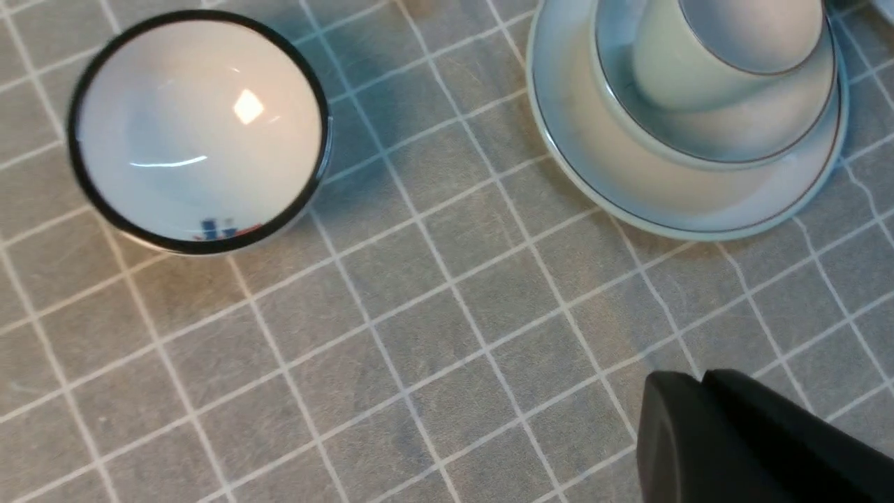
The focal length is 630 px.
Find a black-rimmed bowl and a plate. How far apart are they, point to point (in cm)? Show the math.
Black-rimmed bowl: at (200, 126), depth ≈ 30.7 cm
Plate: at (593, 182), depth ≈ 33.4 cm
Gap in the image plane ≈ 19.8 cm
Depth gap = 33.4 − 30.7 = 2.7 cm
Total distance = √(gap in the image plane² + depth gap²) = √(19.8² + 2.7²) = 20.0 cm
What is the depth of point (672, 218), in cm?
33.5
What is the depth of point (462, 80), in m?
0.352
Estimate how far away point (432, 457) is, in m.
0.317
